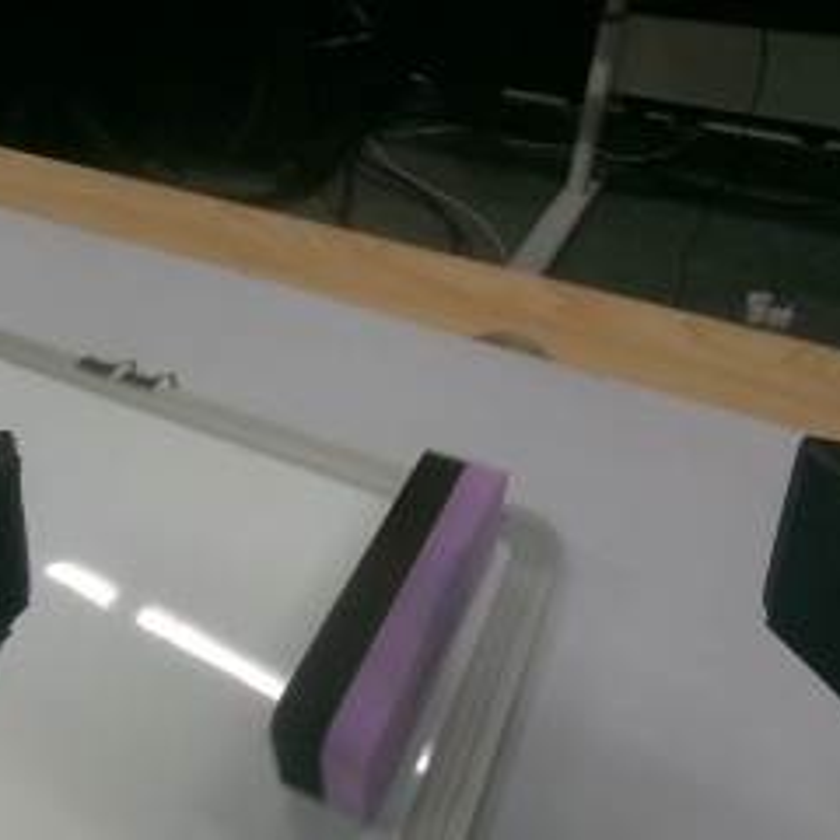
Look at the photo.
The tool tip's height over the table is 0.163 meters.
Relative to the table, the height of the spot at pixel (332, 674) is 0.059 meters.
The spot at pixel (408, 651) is 0.058 meters above the table.
